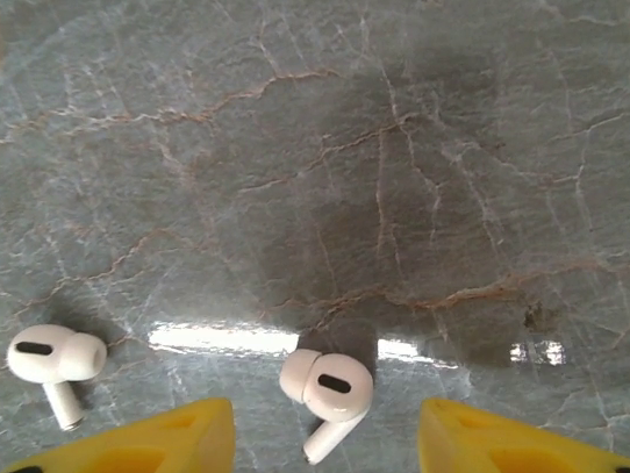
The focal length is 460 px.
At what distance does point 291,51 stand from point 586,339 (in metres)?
0.089

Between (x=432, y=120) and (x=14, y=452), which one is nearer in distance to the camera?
(x=432, y=120)

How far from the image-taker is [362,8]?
0.298 ft

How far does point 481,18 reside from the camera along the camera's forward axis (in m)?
0.087

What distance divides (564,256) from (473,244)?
0.061 ft

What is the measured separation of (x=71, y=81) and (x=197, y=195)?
4.0cm

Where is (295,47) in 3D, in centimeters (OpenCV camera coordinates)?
(-0.4, -3.9, 9.5)

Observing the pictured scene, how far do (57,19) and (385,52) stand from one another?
0.246 feet

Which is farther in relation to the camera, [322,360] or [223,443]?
[322,360]

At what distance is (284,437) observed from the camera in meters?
0.122

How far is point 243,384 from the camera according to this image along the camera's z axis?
0.120 m

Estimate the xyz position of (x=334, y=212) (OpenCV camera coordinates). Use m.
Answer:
(0.004, -0.005, 0.103)

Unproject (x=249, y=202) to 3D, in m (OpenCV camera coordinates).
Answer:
(-0.015, -0.008, 0.107)

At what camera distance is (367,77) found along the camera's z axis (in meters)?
0.094

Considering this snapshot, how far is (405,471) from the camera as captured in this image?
11.6 centimetres

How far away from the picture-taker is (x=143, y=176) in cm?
11.1

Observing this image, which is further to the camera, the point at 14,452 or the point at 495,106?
the point at 14,452

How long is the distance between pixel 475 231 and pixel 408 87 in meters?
0.033

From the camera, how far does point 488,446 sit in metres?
0.069

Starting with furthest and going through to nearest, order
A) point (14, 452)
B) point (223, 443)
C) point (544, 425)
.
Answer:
point (14, 452), point (544, 425), point (223, 443)

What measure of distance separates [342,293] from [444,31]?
0.060 meters

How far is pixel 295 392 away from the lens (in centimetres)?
10.9

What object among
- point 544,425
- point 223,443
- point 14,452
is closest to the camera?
point 223,443
